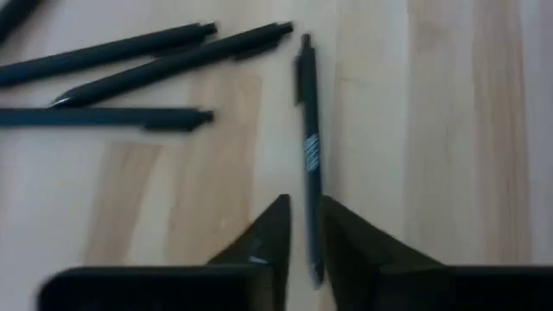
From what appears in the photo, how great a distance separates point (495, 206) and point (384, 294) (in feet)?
0.63

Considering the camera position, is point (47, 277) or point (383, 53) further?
point (383, 53)

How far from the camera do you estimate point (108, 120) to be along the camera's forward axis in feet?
0.58

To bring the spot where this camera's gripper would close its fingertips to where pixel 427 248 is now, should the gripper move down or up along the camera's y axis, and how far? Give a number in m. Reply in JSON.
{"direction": "down", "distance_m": 0.039}

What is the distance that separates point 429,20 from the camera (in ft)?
0.72

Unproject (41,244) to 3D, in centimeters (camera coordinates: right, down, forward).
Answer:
(-14.4, 5.3, 16.8)

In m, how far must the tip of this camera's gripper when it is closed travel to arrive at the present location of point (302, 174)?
0.08

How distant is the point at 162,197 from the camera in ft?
0.59

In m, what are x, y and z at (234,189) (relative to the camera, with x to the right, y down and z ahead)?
(-0.029, 0.021, 0.186)

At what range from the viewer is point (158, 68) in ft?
0.60

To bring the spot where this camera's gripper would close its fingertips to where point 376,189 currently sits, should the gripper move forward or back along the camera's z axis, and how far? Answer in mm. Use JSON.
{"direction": "forward", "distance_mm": 76}

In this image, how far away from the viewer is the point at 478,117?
0.20 metres

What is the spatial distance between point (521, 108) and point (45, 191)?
13.29 inches

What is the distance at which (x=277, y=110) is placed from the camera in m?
0.20

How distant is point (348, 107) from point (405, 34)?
3.06 inches

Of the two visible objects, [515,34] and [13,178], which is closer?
[13,178]

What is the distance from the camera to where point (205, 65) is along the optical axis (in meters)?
0.20

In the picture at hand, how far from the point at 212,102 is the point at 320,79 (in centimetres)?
7.9

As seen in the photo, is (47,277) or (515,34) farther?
(515,34)

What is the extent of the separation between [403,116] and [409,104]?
0.01 meters

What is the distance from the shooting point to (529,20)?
22.4 centimetres

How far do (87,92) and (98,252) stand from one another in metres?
0.10

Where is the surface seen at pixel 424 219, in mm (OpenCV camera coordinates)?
(97, 41, 185)

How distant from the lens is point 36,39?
0.19 m

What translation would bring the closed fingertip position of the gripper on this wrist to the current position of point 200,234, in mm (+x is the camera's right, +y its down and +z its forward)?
(-60, 29, 69)
